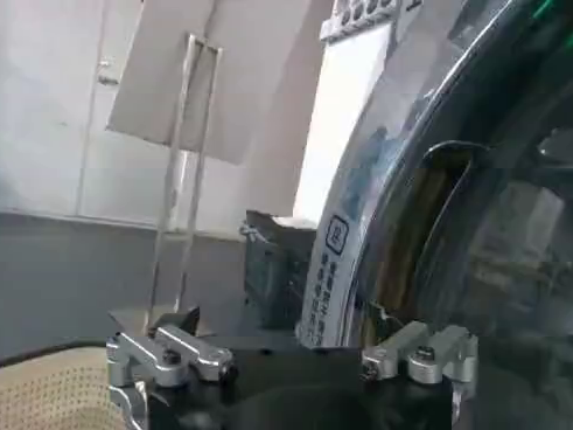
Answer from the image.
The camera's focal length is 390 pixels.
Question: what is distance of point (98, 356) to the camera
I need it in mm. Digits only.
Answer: 734

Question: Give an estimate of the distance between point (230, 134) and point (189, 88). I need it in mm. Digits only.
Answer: 244

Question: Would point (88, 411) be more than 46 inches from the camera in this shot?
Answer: no

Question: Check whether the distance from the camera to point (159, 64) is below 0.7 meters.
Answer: no

